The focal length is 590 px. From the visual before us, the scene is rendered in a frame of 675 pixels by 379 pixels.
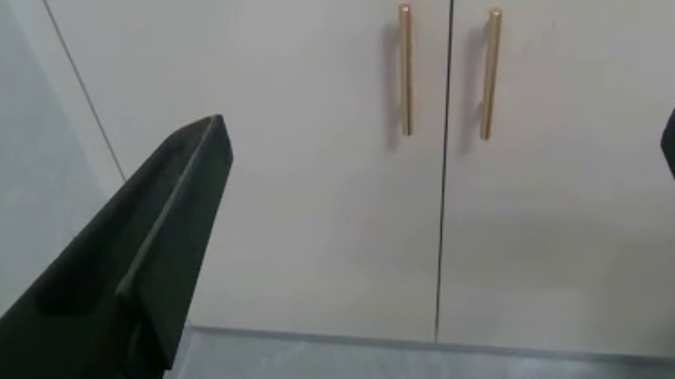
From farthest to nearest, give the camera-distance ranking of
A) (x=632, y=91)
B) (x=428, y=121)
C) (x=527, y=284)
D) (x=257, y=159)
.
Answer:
1. (x=527, y=284)
2. (x=257, y=159)
3. (x=428, y=121)
4. (x=632, y=91)

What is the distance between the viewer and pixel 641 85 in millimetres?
537

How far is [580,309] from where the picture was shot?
2.674 ft

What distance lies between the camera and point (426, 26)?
1.765 ft

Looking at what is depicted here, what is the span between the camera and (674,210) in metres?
0.643

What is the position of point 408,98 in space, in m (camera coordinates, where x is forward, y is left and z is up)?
(0.565, -0.070, 0.089)

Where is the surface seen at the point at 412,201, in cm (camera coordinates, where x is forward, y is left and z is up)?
(71.3, -9.3, -1.5)

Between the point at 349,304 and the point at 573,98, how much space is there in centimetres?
47.8

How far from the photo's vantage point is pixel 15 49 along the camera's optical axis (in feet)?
2.032

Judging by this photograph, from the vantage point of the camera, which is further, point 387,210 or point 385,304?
point 385,304

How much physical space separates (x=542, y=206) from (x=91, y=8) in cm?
53.4

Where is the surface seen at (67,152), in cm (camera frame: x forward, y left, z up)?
(71.5, 31.3, 4.4)

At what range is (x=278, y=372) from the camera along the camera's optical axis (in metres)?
1.053

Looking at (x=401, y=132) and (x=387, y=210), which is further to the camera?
(x=387, y=210)

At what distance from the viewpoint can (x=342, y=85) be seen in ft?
1.983

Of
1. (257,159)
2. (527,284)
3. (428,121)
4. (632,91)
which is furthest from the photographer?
(527,284)

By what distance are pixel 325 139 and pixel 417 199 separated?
0.138 metres

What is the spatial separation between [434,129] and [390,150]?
5.9cm

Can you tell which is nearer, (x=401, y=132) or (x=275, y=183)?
(x=401, y=132)

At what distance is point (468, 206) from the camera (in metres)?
0.702

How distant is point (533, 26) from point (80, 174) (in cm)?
55.5

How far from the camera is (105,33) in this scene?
611mm

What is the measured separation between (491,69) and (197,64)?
0.989 ft
